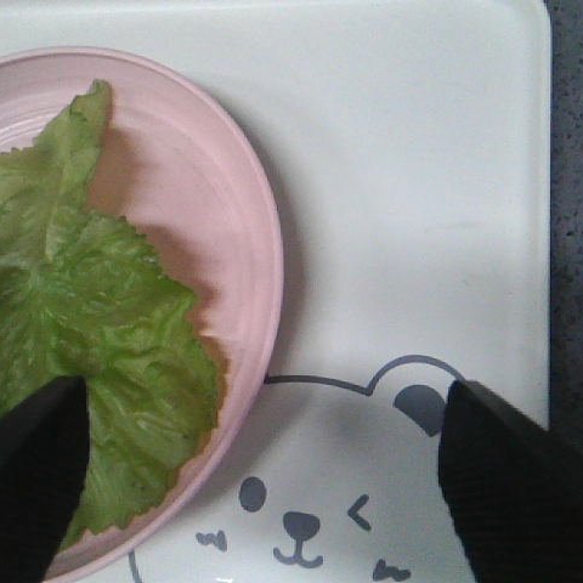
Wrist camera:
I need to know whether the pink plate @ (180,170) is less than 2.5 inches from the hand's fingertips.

no

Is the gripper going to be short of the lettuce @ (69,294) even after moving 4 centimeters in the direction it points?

yes

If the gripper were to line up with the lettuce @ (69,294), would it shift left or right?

left

